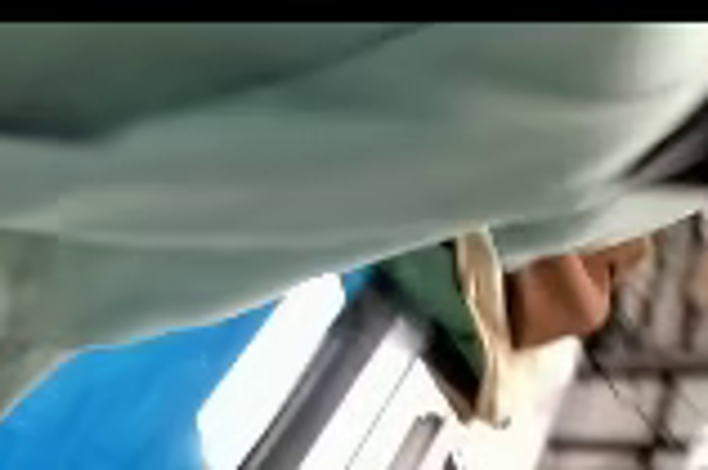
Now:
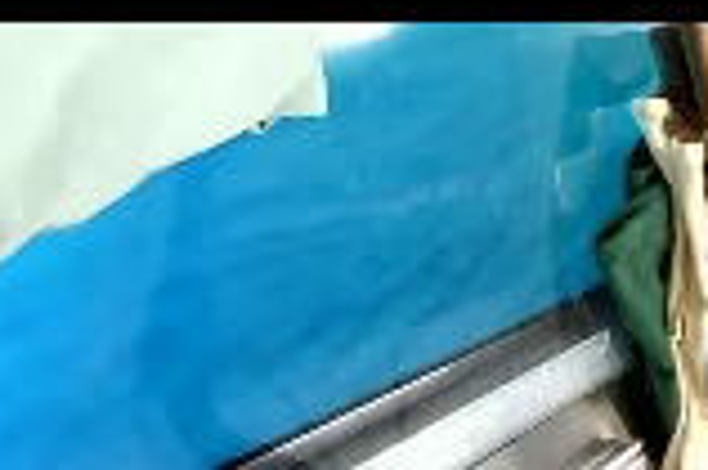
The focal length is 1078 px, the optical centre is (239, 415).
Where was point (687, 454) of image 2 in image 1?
[499, 396]
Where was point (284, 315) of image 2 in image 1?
out of view
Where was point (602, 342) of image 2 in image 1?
[399, 335]
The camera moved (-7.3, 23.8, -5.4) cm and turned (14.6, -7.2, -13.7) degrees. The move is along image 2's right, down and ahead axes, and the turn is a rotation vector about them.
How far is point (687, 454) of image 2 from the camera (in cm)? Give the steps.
Same point in image 1: (499, 396)
Lens distortion: small
Corrected for the turn = (499, 396) rotated by (-14.6, 7.2, 13.7) degrees = (622, 764)
Shift in y = 764 − 454 = 310 px
Pixels from centre = 764 − 415 = 349 px
Depth = (focal length × move down − pixels from centre × move ahead) / shift = (1078 × 23.8 − 349 × (-5.4)) / 310 = (25656.4 − (-1884.6)) / 310 = 27541 / 310 = 88.8 cm
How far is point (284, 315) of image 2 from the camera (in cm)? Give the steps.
Same point in image 1: out of view, so can't triangulate
Depth ≈ 57.2 cm
